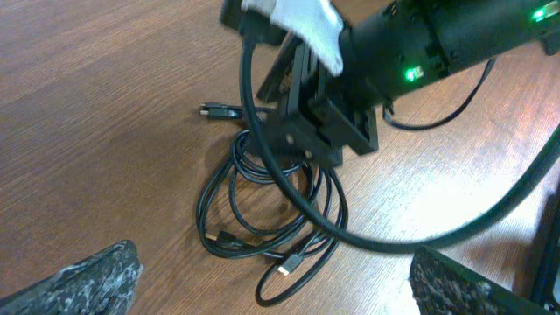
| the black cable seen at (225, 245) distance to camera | 29 centimetres. |
